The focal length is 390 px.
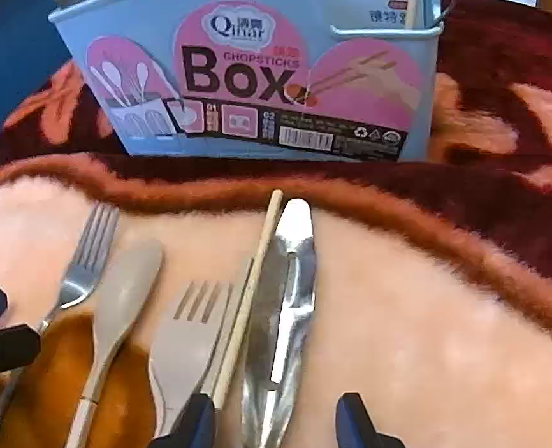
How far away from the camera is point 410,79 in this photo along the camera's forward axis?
0.156 m

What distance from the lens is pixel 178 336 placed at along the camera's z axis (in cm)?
14.2

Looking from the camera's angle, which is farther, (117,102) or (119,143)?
(119,143)

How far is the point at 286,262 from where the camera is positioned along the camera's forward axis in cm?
15.6

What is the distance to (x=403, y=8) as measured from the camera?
0.176 m

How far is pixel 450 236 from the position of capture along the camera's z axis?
155 mm

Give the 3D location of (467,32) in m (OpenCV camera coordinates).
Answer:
(0.162, -0.176, 0.282)

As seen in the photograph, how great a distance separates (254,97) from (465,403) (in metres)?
0.157

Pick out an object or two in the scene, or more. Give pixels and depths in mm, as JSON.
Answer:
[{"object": "blanket-covered table", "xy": [494, 360], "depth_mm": 119}, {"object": "light-blue utensil holder", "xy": [271, 73], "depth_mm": 168}]

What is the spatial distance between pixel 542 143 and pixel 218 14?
19.4 cm

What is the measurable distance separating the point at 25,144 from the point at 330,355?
0.325 m

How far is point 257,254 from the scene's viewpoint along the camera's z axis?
0.165 metres

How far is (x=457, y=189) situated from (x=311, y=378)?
0.363 ft

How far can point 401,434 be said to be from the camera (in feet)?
0.361

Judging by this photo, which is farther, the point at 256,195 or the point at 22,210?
the point at 22,210

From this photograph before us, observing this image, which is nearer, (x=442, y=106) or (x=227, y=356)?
(x=227, y=356)

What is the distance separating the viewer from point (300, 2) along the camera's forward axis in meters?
0.137

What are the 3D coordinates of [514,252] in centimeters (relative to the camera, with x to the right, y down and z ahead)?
(10.1, 0.8, 14.4)
